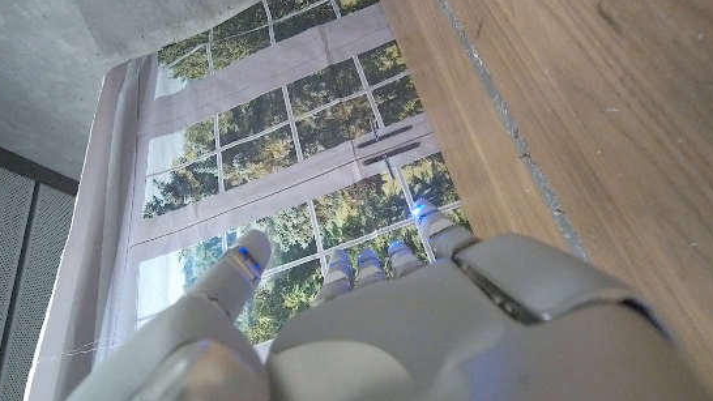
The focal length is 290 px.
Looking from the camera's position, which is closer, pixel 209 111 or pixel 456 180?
pixel 456 180

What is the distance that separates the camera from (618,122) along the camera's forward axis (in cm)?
18.4

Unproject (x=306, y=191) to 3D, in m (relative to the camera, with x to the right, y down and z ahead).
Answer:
(-0.109, -0.016, 0.634)

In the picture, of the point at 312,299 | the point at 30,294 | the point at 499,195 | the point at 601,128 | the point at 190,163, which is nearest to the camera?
the point at 601,128

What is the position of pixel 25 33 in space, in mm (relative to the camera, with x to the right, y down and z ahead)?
(-969, -447, 889)

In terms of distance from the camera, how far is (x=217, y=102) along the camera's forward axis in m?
0.809

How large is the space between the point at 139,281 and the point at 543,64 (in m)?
0.761

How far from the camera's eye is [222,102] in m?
0.804

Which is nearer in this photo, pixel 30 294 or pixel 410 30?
pixel 410 30

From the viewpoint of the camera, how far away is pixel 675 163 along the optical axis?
0.156m

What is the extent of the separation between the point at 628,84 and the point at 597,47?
0.031m

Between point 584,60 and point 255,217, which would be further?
point 255,217

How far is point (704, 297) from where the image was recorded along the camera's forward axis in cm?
15.8

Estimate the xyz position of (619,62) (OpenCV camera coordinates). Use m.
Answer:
(0.154, -0.074, 0.175)

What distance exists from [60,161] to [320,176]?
134.7cm

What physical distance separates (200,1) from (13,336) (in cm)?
124.2

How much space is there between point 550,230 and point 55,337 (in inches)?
33.81

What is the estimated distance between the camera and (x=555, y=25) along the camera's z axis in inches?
8.57

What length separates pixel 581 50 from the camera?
0.656 ft

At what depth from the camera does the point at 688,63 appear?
0.461ft

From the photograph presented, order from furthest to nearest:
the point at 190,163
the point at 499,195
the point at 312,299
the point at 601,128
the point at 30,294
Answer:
1. the point at 30,294
2. the point at 190,163
3. the point at 312,299
4. the point at 499,195
5. the point at 601,128

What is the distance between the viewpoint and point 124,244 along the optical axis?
2.167 feet

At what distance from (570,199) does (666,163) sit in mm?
88
